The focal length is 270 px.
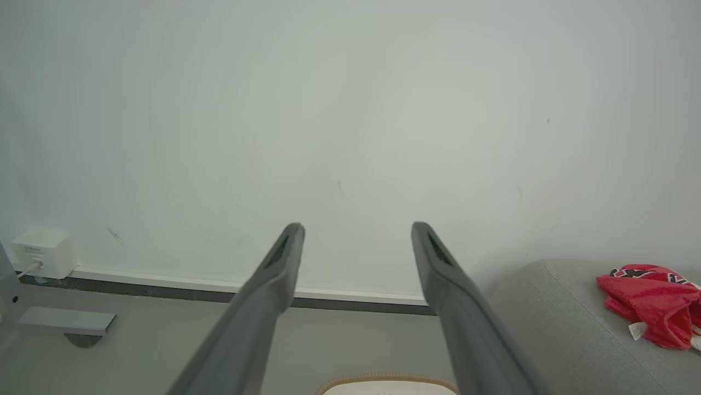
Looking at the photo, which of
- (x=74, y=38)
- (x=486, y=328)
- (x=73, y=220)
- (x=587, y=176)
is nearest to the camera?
(x=486, y=328)

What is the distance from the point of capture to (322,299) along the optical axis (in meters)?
0.732

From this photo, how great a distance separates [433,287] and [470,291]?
1.3cm

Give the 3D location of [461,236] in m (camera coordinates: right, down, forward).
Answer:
(0.286, 0.071, 0.684)

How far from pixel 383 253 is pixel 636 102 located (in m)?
0.663

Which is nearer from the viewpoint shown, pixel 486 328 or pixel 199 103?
pixel 486 328

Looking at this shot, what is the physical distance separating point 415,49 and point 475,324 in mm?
517

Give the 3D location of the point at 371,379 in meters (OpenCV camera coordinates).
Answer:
(0.037, 0.301, 0.466)

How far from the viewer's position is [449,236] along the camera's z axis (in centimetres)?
67.5

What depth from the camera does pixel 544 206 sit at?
664 mm

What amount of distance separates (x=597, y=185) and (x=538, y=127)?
0.868ft

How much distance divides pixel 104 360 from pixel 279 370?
1.153 ft

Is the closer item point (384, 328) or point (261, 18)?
point (261, 18)

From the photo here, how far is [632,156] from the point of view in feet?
2.026

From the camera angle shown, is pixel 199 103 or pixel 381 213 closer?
pixel 199 103

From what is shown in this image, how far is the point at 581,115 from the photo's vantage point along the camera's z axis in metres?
0.557

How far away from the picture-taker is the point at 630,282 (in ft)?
1.427

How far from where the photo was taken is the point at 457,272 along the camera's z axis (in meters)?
0.078

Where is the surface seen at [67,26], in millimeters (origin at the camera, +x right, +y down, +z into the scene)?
(-454, -293, 393)

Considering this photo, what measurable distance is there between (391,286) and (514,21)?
0.642 meters

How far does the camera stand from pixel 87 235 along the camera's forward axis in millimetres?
568

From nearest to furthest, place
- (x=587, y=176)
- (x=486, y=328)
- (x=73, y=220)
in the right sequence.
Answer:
(x=486, y=328) → (x=73, y=220) → (x=587, y=176)

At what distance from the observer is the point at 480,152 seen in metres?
0.575
